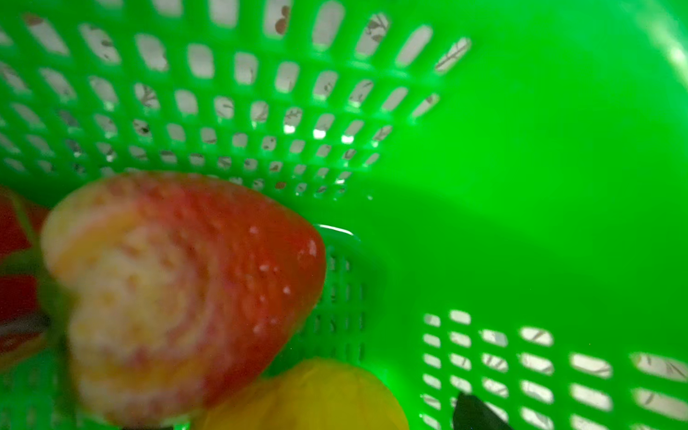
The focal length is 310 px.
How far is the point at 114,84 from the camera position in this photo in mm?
76

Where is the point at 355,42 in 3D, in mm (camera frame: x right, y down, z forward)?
(2, -36, 73)

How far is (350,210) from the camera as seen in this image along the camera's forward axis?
13.0 centimetres

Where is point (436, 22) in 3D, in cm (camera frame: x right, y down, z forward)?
(1.9, -3.7, 6.9)

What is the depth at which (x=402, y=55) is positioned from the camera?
76mm

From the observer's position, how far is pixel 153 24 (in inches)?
2.49

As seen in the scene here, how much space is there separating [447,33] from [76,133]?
0.103 meters

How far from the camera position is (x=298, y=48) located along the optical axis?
74mm

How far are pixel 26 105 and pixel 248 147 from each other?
0.194 ft

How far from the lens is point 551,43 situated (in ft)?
0.223

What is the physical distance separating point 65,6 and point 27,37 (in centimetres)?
1.3

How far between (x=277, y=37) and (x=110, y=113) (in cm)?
5.3

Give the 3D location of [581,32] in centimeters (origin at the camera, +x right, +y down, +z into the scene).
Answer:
(4.4, -3.2, 6.5)

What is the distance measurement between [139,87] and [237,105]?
2.5cm

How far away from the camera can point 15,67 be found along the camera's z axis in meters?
0.066

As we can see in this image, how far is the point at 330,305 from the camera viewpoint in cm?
13.7

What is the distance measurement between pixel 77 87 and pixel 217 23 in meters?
0.042

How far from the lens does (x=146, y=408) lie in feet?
0.209
